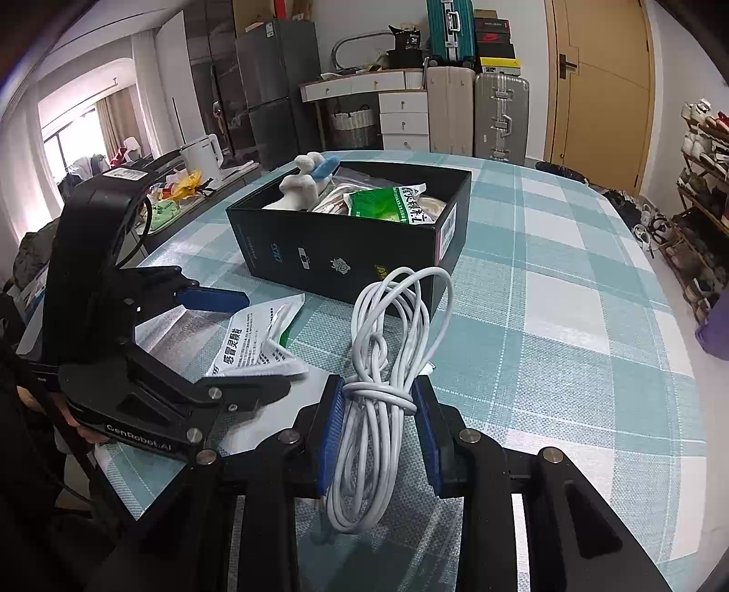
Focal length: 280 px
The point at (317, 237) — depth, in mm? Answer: About 177 millimetres.
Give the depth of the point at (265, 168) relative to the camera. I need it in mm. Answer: 2226 millimetres from the camera.
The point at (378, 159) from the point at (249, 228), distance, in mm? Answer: I'd say 400 millimetres.
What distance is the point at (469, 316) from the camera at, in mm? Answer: It's 193 millimetres away.
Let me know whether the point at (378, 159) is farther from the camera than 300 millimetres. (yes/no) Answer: yes
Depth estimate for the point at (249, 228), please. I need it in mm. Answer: 203 millimetres.
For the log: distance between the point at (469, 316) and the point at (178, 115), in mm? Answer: roughly 3793 millimetres
